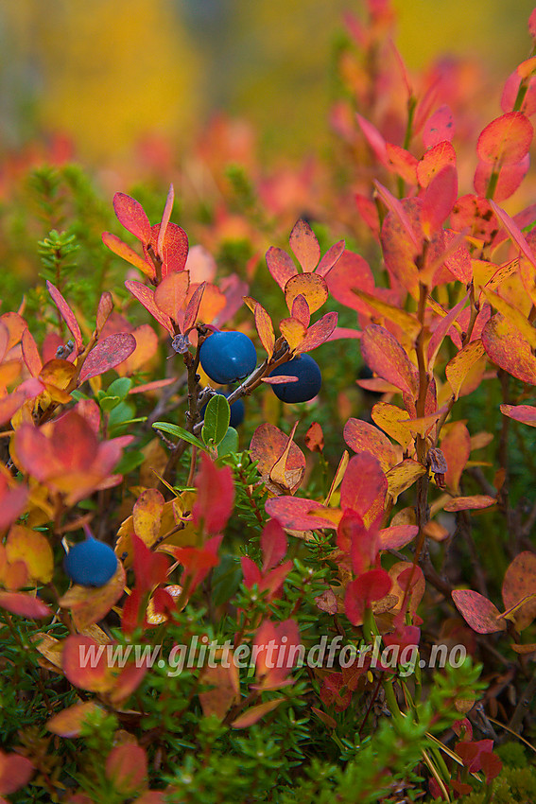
Camera-to-red leaf at <213, 496> range? Report lengths in centimetres.
Answer: 9.6
Based on this photo, what's the distance between the red leaf at <213, 496> and the blueberry at <228, 357>? Report lengths in centimetres.
Answer: 2.7
What is the distance between the camera and the green leaf at <179, 433>? Report lengths in centimetres.
Answer: 11.4
Along the viewing direction, how far away is the blueberry at <228, 357>? Report lengths in centimetres.
Answer: 11.6
Estimate how far from the lens pixel <504, 176> is. Report lengths in centimetres.
Answer: 13.6
As seen in the photo, which lies farther from the camera: pixel <81, 666> or pixel <517, 593>?
Answer: pixel <517, 593>
